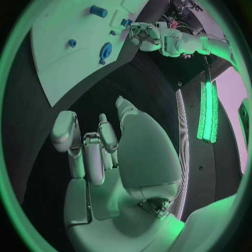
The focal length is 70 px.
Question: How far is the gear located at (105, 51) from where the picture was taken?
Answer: It's roughly 8.1 inches from the lens.

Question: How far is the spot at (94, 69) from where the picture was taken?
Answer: It's roughly 9.5 inches from the lens.

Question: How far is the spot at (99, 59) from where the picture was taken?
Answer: It's roughly 9.0 inches from the lens.

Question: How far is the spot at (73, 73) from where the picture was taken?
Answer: It's roughly 6.3 inches from the lens.

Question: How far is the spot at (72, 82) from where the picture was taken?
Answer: It's roughly 7.0 inches from the lens.

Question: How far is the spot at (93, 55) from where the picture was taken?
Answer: It's roughly 7.2 inches from the lens.

